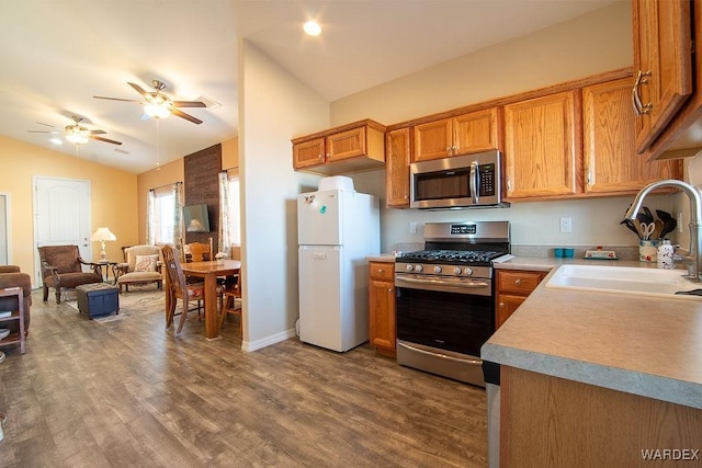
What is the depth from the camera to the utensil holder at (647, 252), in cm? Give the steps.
Edges: (649, 239), (649, 262)
Physical size across the view ≈ 14.8 cm
Size in the image = 262 − 239 = 23 px
Focal length ≈ 320 px
Distance = focal length × physical size ÷ size in the image = 320 × 14.8 ÷ 23 = 205.9 cm
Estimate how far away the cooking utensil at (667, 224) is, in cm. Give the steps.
Edges: (662, 210), (662, 240)
Physical size across the view ≈ 19.6 cm
Size in the image = 240 − 210 = 30 px
Distance = focal length × physical size ÷ size in the image = 320 × 19.6 ÷ 30 = 209.1 cm
